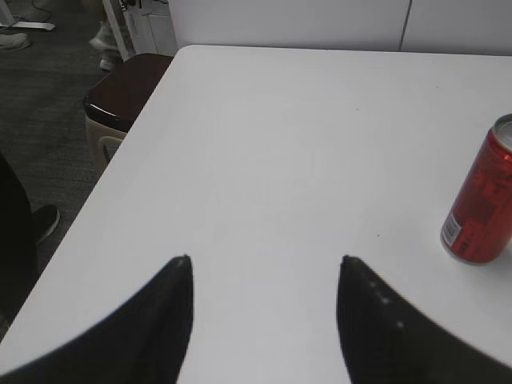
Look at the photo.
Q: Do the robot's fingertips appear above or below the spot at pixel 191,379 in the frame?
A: In the frame, the robot's fingertips are above the spot at pixel 191,379.
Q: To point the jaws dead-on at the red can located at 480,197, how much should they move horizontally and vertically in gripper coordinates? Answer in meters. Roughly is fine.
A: Move 0.17 m to the right and 0.05 m down.
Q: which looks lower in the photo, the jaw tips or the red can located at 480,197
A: In the photo, the jaw tips appear lower than the red can located at 480,197.
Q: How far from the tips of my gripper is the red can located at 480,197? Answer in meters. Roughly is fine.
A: 0.26 m in a straight line.
